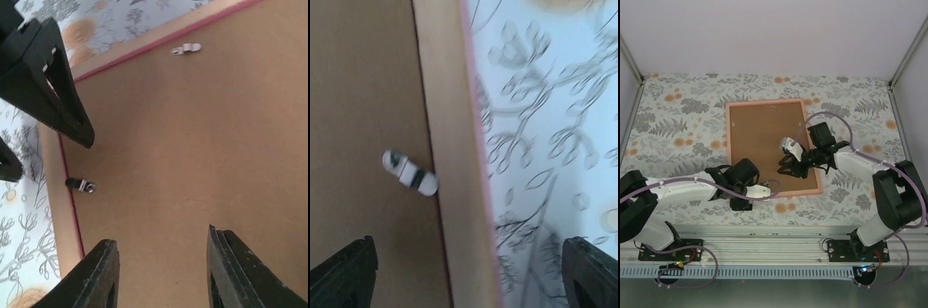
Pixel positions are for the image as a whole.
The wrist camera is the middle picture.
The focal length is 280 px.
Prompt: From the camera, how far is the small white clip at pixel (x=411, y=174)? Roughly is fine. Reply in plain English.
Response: Depth: 0.10m.

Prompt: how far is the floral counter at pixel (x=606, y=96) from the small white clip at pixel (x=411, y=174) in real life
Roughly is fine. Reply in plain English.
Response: ~0.08m

